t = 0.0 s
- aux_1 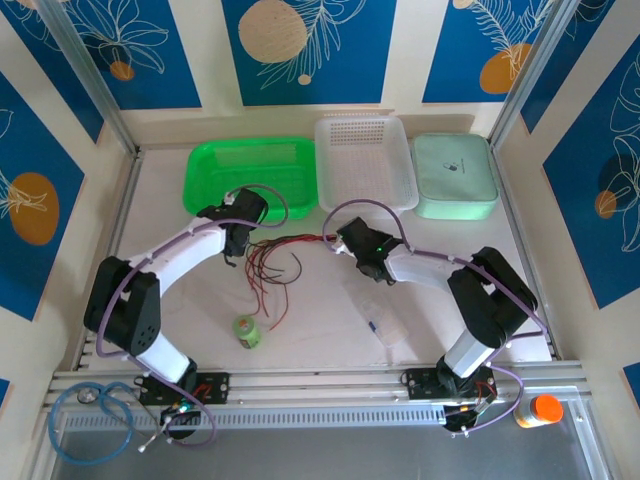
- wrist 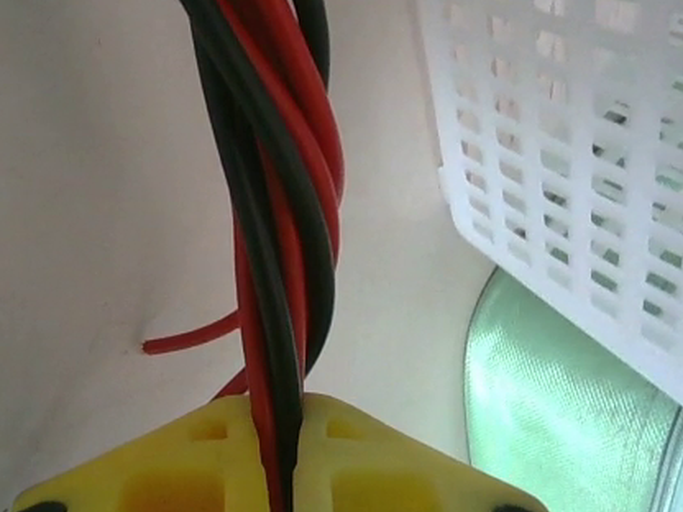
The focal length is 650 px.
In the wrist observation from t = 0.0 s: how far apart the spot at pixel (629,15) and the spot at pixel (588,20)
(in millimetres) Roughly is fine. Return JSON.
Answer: {"result_mm": 7}
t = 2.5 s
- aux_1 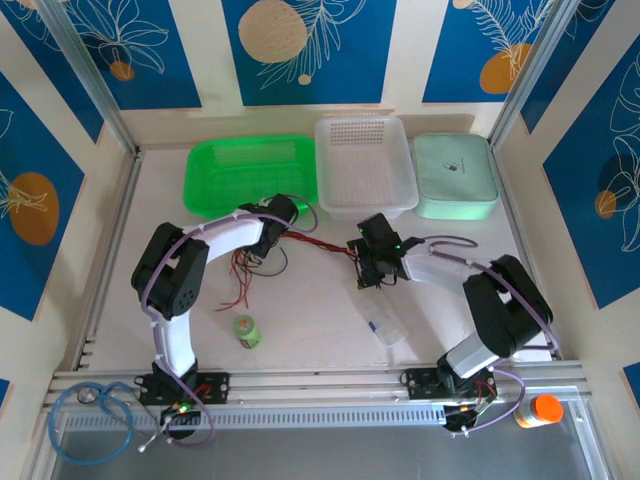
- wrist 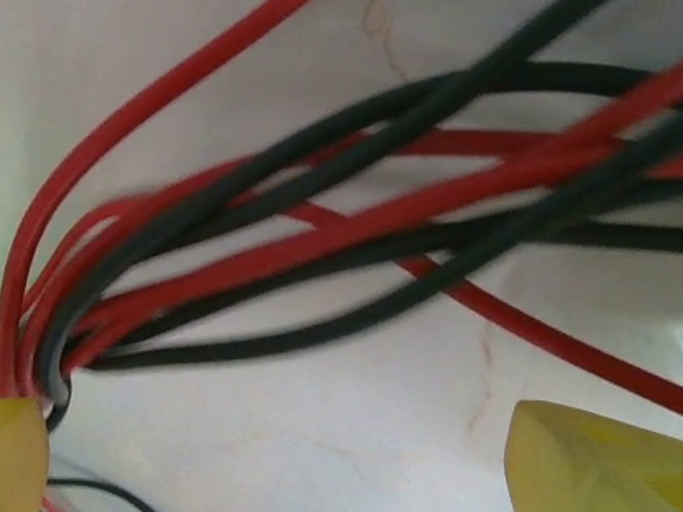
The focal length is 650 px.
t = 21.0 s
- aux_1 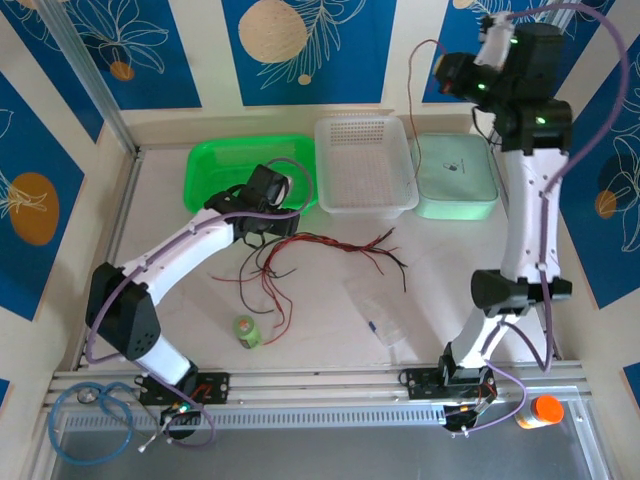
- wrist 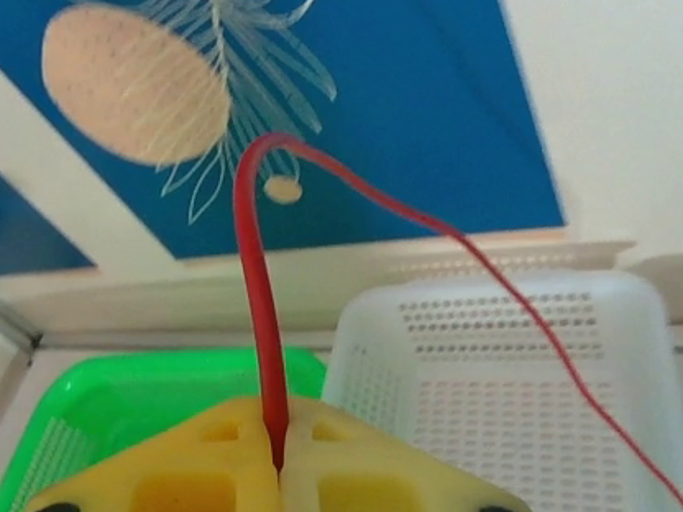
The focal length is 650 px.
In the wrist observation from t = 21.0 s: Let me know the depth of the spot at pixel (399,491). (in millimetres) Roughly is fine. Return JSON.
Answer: {"result_mm": 75}
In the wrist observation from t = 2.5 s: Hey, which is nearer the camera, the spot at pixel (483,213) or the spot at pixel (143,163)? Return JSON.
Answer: {"result": "spot at pixel (483,213)"}
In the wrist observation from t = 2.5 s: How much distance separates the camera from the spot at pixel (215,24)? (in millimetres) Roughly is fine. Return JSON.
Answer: {"result_mm": 90}
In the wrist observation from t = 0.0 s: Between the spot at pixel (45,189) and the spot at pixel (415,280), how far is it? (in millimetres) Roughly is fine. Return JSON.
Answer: {"result_mm": 140}
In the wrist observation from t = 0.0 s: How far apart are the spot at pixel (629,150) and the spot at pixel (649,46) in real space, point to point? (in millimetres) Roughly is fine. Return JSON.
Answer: {"result_mm": 23}
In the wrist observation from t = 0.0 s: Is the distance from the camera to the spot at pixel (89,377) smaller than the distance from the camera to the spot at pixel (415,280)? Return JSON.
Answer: {"result": true}
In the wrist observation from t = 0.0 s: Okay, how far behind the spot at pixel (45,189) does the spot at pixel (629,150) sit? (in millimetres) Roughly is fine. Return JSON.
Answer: {"result_mm": 21}
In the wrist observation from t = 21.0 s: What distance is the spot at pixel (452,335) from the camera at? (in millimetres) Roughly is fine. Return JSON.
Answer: {"result_mm": 624}
